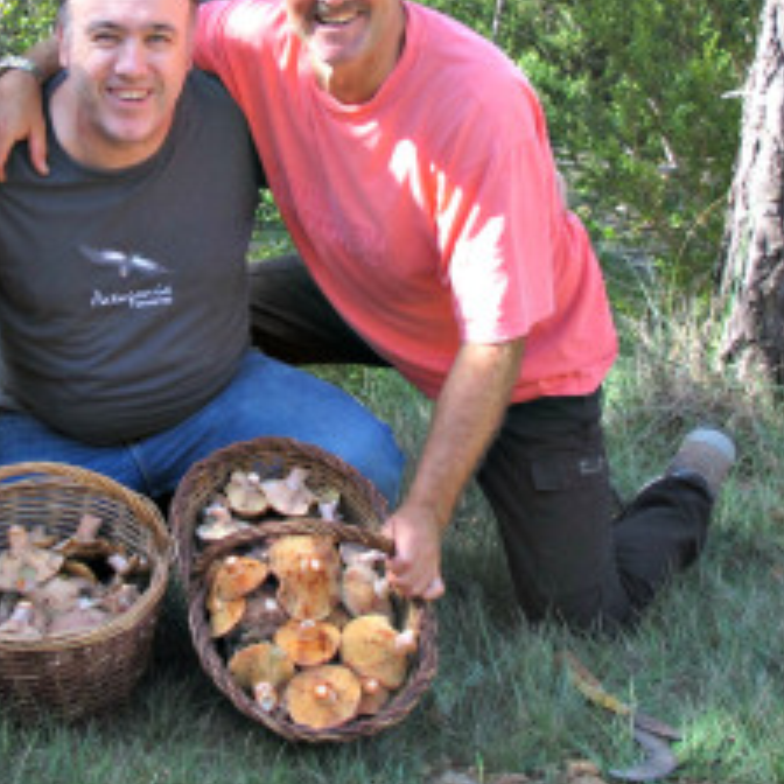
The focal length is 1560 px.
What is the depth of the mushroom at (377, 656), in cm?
344.3
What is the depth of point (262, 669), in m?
3.467
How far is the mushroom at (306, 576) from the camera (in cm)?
352.5
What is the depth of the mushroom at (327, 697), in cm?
338.5
